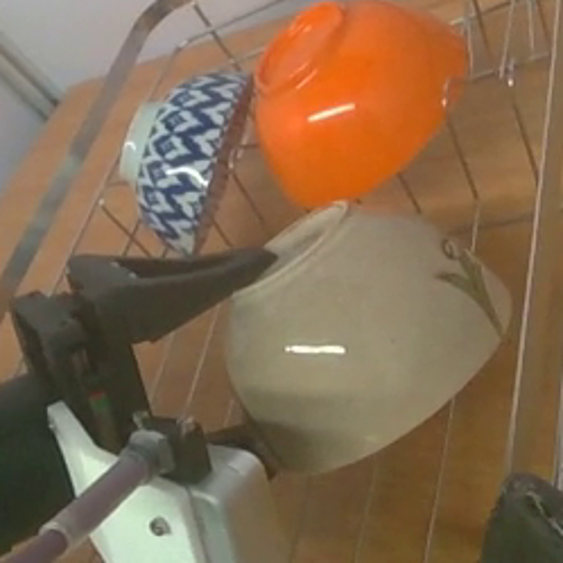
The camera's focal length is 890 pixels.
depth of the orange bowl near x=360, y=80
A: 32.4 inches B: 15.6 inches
B
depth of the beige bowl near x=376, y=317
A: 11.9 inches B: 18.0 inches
A
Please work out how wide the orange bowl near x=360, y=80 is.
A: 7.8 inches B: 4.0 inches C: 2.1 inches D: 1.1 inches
B
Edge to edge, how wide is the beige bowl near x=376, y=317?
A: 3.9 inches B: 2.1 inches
A
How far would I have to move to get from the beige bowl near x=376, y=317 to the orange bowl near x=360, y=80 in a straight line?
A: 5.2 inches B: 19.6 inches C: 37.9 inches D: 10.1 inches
A
